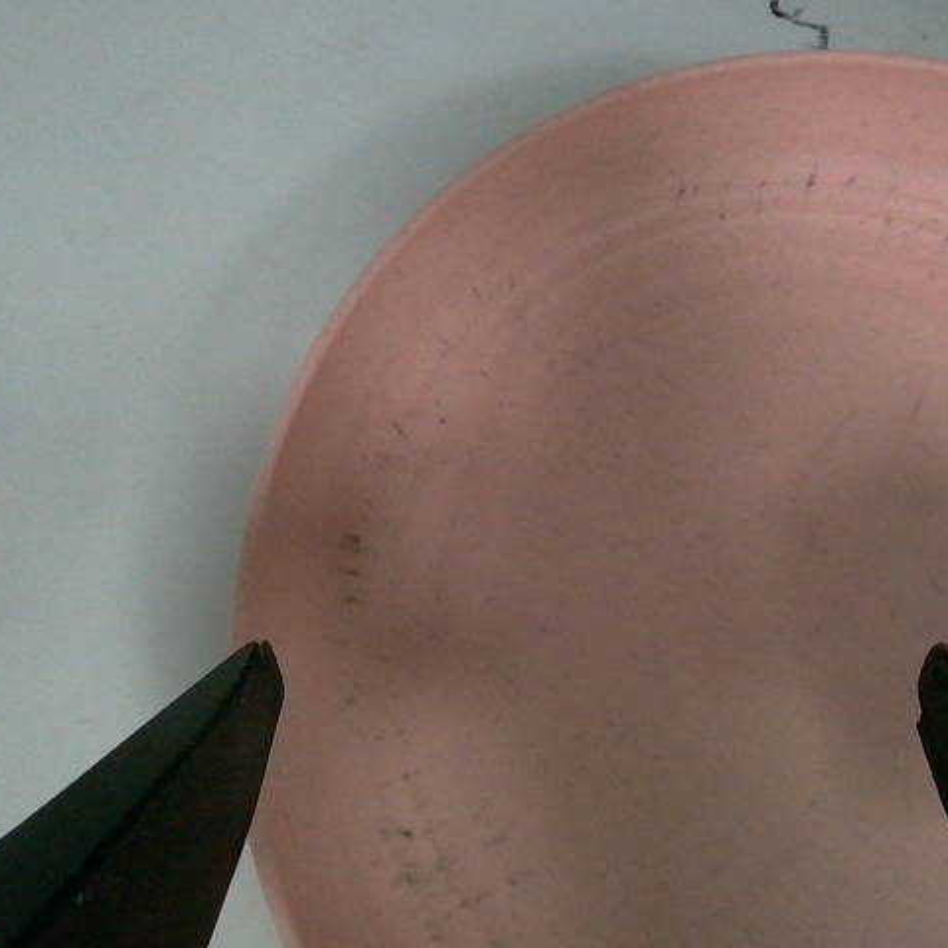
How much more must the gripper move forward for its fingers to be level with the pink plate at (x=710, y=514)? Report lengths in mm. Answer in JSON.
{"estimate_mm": 60}
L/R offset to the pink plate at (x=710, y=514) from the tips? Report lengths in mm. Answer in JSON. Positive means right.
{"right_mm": 32}
